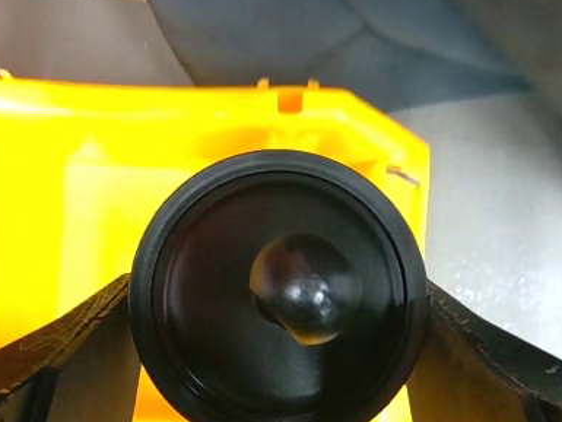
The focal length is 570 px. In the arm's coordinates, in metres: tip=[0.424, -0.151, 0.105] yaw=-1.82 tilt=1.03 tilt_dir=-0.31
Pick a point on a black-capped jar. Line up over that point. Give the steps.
Black-capped jar: pixel (276, 301)
Where the gripper would land: (272, 287)
Offset right in the picture ≈ -0.004 m
Offset up in the picture ≈ -0.004 m
Picture right, in the arm's axes = (cos(yaw), sin(yaw)) = (cos(-1.82), sin(-1.82)) = (-0.247, -0.969)
Picture up, in the arm's axes = (-sin(yaw), cos(yaw)) = (0.969, -0.247)
Move = offset right · picture right + offset up · picture up = -0.004 · (-0.247, -0.969) + (-0.004) · (0.969, -0.247) = (-0.003, 0.005) m
Goal = tip + move = (0.424, -0.151) + (-0.003, 0.005) = (0.421, -0.146) m
Length of the move = √((-0.003)² + 0.005²) = 0.006 m
Lined up before moving (within 0.02 m)? 0.006 < 0.02, so yes
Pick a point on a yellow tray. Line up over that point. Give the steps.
Yellow tray: pixel (13, 243)
Where the gripper would land: (272, 287)
Offset right in the picture ≈ -0.095 m
Offset up in the picture ≈ 0.019 m
Picture right, in the arm's axes = (cos(yaw), sin(yaw)) = (cos(-1.82), sin(-1.82)) = (-0.247, -0.969)
Picture up, in the arm's axes = (-sin(yaw), cos(yaw)) = (0.969, -0.247)
Move = offset right · picture right + offset up · picture up = -0.095 · (-0.247, -0.969) + 0.019 · (0.969, -0.247) = (0.042, 0.087) m
Goal = tip + move = (0.424, -0.151) + (0.042, 0.087) = (0.466, -0.064) m
Length of the move = √(0.042² + 0.087²) = 0.097 m
Lined up before moving (within 0.02 m)? 0.097 ≥ 0.02, so no
